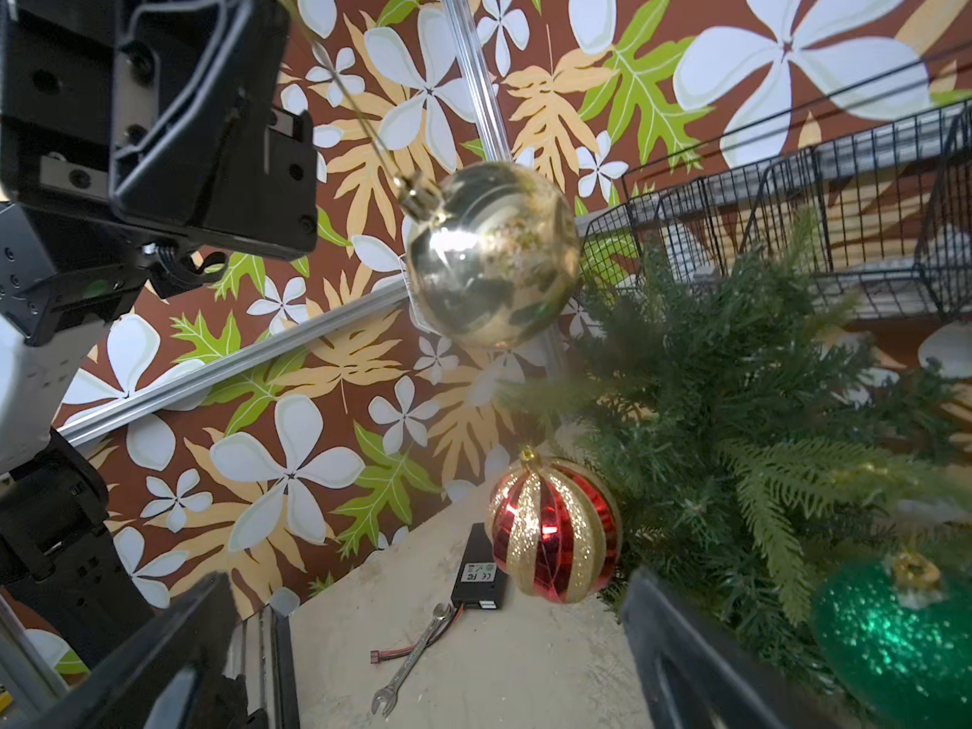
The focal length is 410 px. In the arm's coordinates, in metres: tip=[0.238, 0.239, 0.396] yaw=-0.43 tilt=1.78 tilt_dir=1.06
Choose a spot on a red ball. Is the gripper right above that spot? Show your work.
Red ball: pixel (551, 525)
Where the gripper would land: below the image
Error right in the image ≈ 0.043 m
Error up in the image ≈ 0.106 m
Image right, in the arm's axes = (cos(yaw), sin(yaw)) = (cos(-0.43), sin(-0.43)) = (0.909, -0.417)
Image up, in the arm's axes = (-sin(yaw), cos(yaw)) = (0.417, 0.909)
Move = error right * image right + error up * image up = 0.043 * (0.909, -0.417) + 0.106 * (0.417, 0.909) = (0.083, 0.078) m
New position = tip + move = (0.238, 0.239) + (0.083, 0.078) = (0.321, 0.317) m
Length of the move = sqrt(0.083^2 + 0.078^2) = 0.114 m
Lined up (within 0.02 m)? 0.114 >= 0.02, so no
